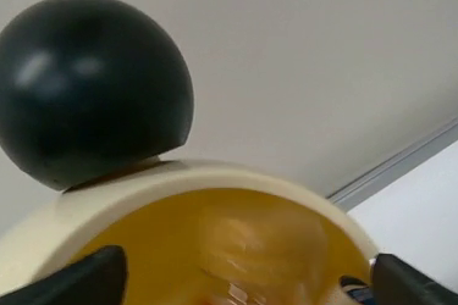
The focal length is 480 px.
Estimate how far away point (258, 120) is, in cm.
50.8
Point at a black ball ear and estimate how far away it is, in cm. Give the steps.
Location: (88, 88)
Endpoints: (46, 1), (121, 170)
Size in the image = sqrt((121 - 46)**2 + (170 - 1)**2) = 185 px
True size ~ 6.4 cm
Depth = focal length * true size / size in the image = 480 * 6.4 / 185 = 16.6 cm
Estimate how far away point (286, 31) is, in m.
0.463
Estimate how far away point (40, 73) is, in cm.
15.5
